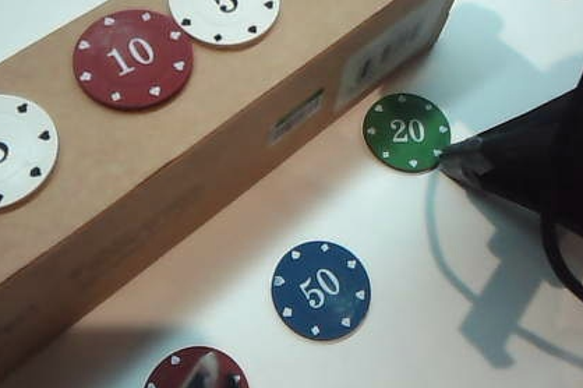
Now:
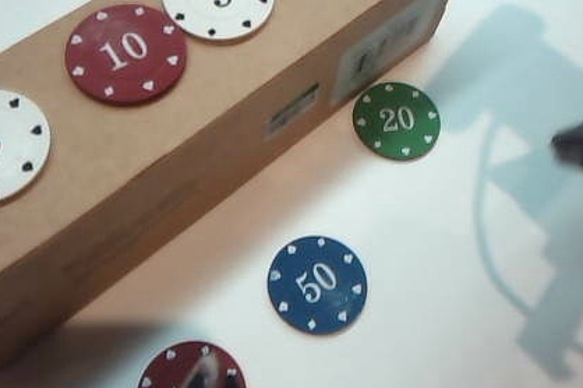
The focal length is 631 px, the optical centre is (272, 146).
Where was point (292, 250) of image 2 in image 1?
[296, 255]
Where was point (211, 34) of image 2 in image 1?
[217, 39]
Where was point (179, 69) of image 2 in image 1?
[185, 74]
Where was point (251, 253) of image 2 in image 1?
[256, 258]
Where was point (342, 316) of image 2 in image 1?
[345, 321]
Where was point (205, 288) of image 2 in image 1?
[210, 292]
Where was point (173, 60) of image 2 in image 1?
[180, 66]
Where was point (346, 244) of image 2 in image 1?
[350, 250]
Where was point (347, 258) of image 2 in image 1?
[351, 264]
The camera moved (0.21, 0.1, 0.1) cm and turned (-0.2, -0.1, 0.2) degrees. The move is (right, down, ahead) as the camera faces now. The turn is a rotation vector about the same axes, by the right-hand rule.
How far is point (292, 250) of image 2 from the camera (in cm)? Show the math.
In image 1: (296, 255)
Lens distortion: small
Corrected for the turn = (296, 255) rotated by (0.2, 0.1, -0.2) degrees = (297, 253)
Parallax in x = 297 - 292 = 5 px, too small to triangulate
Depth by eye: about 24.8 cm
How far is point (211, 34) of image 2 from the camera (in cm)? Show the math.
In image 1: (217, 39)
Lens distortion: small
Corrected for the turn = (217, 39) rotated by (0.2, 0.1, -0.2) degrees = (218, 37)
Parallax in x = 218 - 211 = 7 px, too small to triangulate
Depth by eye: about 21.1 cm
